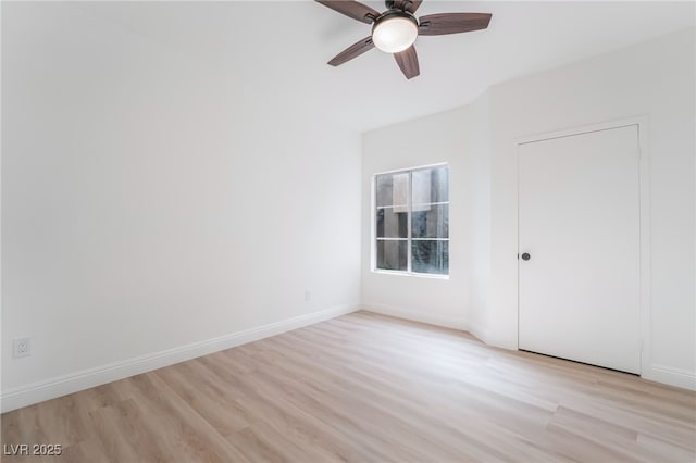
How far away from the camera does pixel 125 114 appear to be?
7.96ft

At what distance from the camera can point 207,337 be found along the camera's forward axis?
294cm

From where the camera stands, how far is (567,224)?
9.20 ft

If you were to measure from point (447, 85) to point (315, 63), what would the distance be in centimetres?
139

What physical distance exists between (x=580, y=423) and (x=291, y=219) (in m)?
3.10

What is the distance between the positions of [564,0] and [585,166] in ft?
4.50

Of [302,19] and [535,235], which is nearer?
[302,19]

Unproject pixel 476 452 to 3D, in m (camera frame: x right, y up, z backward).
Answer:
(0.68, -1.17, -1.60)

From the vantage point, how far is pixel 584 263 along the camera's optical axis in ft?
8.94

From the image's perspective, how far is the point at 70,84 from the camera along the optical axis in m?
2.17

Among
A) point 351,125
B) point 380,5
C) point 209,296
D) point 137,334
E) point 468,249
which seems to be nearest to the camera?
point 380,5

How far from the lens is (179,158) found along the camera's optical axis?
9.00 ft

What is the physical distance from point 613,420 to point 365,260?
10.4ft

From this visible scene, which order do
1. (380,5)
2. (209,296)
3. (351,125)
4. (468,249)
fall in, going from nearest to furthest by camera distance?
(380,5), (209,296), (468,249), (351,125)

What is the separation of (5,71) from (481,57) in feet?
11.4

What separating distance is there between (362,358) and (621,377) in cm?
212

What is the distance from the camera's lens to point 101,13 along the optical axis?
7.29 feet

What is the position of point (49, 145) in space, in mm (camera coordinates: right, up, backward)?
(-2068, 599, -2096)

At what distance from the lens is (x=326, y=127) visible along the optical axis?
4148mm

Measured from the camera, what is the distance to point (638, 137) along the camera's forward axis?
250cm

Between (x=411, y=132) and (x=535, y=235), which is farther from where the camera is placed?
(x=411, y=132)

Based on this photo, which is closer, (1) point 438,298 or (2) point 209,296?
(2) point 209,296

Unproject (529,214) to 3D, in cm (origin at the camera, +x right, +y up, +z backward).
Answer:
(180, 17, -301)
